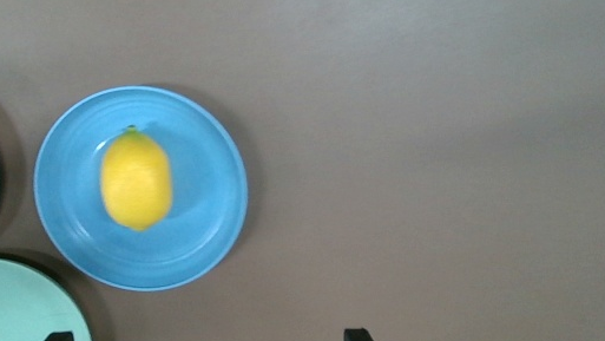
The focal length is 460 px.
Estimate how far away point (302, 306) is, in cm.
47.7
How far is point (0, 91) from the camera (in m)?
0.432
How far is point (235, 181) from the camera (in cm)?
43.0
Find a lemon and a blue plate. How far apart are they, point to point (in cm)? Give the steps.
Lemon: at (135, 175), depth ≈ 38.2 cm
Blue plate: at (165, 256), depth ≈ 45.4 cm
Difference across the image ≈ 8.3 cm
Depth difference = 45.4 − 38.2 = 7.2 cm
Distance = √(difference across the image² + depth difference²) = √(8.3² + 7.2²) = 11.0 cm
